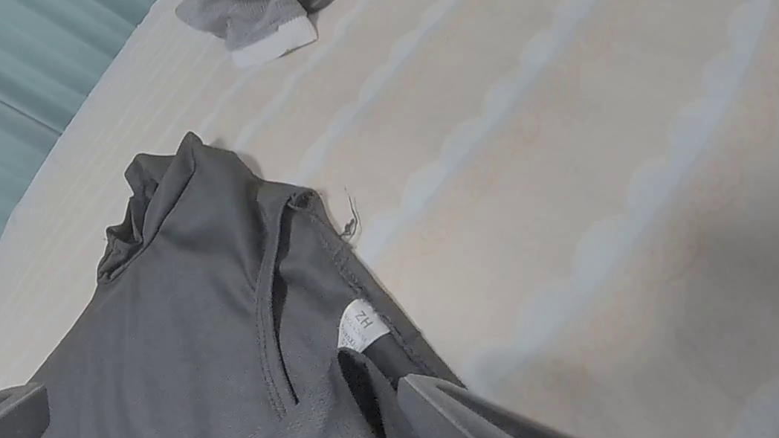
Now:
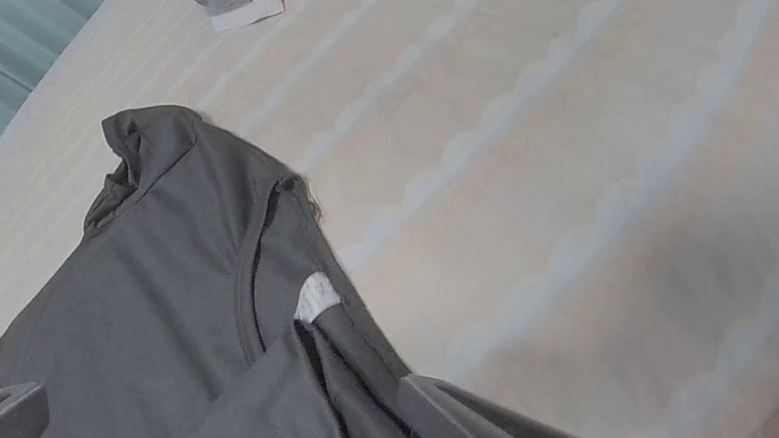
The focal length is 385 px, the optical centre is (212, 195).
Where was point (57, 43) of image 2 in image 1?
[85, 86]
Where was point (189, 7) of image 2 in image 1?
[207, 42]
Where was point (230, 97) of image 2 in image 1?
[256, 151]
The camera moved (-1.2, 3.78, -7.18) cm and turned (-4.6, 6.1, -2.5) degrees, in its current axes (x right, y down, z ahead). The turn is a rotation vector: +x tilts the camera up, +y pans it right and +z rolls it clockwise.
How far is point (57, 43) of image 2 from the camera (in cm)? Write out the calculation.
Same point in image 1: (85, 86)
Lens distortion: too large to triangulate
Depth by eye: about 154.7 cm
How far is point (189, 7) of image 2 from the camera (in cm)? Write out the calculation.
Same point in image 1: (207, 42)
Lens distortion: too large to triangulate
Depth by eye: about 55.1 cm
